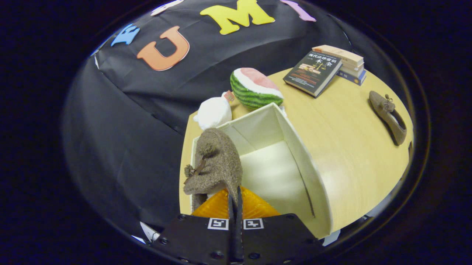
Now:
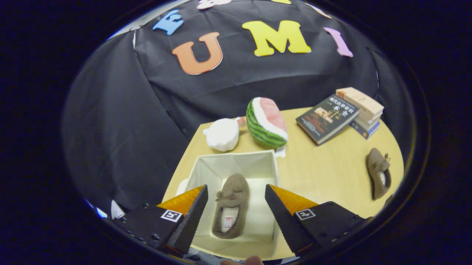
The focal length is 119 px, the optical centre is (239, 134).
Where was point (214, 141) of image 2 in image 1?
[207, 123]
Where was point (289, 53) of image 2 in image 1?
[254, 25]
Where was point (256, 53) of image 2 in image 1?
[221, 32]
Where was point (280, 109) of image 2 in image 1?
[263, 77]
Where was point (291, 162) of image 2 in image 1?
[295, 118]
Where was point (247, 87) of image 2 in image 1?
[224, 64]
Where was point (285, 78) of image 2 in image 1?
[257, 47]
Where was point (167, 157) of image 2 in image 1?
[170, 159]
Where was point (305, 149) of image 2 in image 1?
[304, 104]
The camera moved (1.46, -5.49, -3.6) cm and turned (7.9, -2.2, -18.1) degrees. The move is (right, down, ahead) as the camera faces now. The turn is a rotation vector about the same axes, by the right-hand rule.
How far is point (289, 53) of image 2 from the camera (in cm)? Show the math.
Match in image 1: (254, 25)
Lens distortion: too large to triangulate
Depth by eye ≈ 45.7 cm
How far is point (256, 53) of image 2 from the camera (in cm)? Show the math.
Match in image 1: (221, 32)
Lens distortion: too large to triangulate
Depth by eye ≈ 49.6 cm
